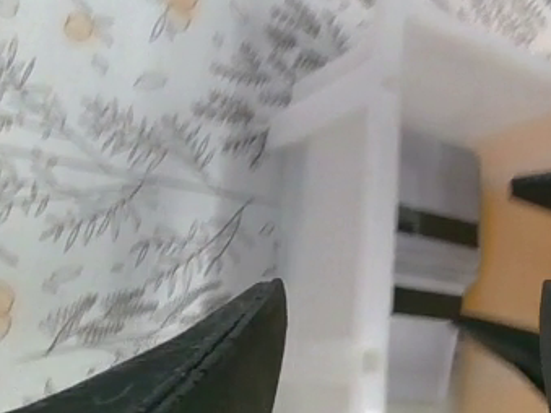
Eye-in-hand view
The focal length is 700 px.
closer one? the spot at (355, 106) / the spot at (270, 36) spot at (355, 106)
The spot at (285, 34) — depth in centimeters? 30.4
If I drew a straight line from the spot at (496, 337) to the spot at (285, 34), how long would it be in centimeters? 15.6
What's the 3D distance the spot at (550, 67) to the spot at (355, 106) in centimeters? 9.2
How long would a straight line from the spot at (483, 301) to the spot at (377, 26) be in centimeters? 14.2
